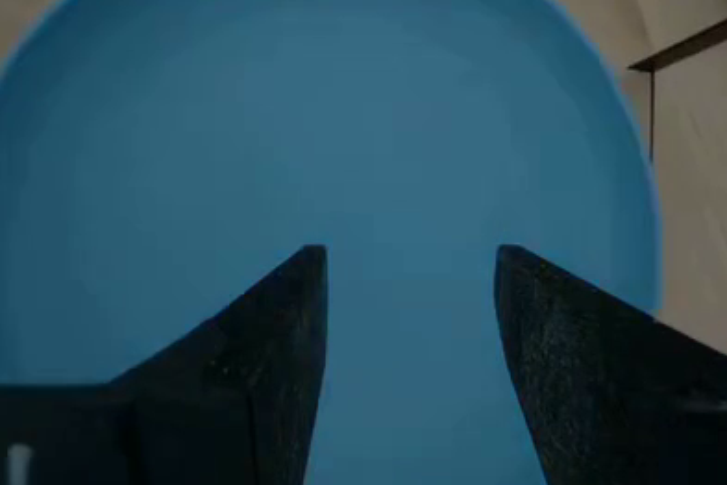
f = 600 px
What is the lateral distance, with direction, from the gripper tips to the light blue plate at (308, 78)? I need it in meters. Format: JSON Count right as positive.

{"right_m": -0.030}

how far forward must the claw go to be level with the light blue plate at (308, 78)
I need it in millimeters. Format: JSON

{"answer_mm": 106}

